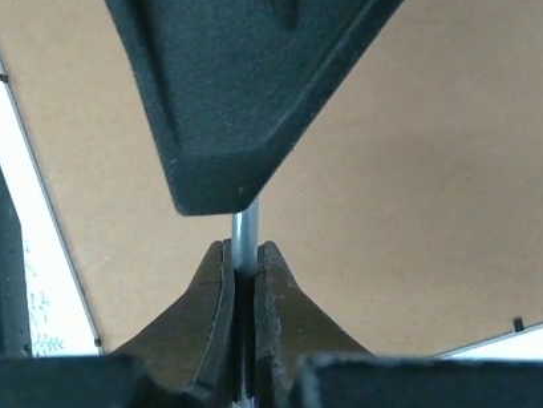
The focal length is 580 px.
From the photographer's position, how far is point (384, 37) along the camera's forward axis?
28.2 cm

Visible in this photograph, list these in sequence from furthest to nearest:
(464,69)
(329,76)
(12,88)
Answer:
(12,88) → (464,69) → (329,76)

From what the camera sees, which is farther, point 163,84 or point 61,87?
point 61,87

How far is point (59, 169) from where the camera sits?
0.303m

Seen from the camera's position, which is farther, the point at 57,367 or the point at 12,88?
the point at 12,88

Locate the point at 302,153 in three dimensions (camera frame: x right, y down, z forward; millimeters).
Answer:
(15, -26, 290)

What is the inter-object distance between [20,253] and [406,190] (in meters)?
0.222

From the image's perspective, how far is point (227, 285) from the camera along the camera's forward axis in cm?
11.0

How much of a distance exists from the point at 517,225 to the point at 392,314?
7.5cm

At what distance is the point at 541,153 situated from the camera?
0.281 metres

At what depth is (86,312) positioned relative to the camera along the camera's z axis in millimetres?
308

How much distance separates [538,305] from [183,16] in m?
0.264

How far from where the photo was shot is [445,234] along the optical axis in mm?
288

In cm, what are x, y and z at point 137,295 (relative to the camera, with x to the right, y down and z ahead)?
(-7.2, 4.9, 30.5)

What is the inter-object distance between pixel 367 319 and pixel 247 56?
9.23 inches

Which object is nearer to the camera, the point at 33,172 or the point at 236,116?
the point at 236,116

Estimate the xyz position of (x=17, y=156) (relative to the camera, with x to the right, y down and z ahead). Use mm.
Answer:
(-137, -26, 302)

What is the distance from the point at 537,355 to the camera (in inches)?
11.35

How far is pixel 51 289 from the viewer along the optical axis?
0.305 metres

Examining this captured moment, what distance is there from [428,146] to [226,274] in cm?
19.4

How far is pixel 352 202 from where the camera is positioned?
0.953 feet

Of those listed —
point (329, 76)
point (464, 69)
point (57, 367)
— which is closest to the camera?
point (57, 367)

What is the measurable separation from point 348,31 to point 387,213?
8.63 inches
